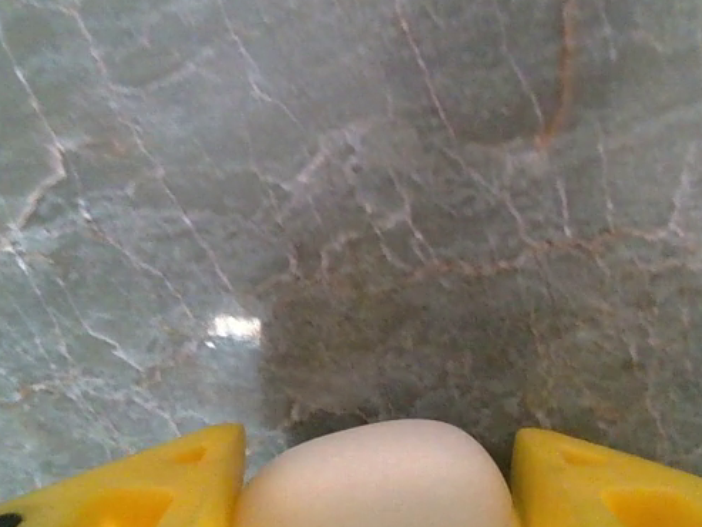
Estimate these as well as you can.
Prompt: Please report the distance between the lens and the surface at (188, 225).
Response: ~9 centimeters.

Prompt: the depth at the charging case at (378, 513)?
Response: ~8 centimeters.

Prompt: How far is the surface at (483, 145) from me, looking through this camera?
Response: ~8 centimeters.

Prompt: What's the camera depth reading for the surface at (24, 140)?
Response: ~9 centimeters.

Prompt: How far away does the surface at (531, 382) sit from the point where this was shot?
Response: ~9 centimeters.

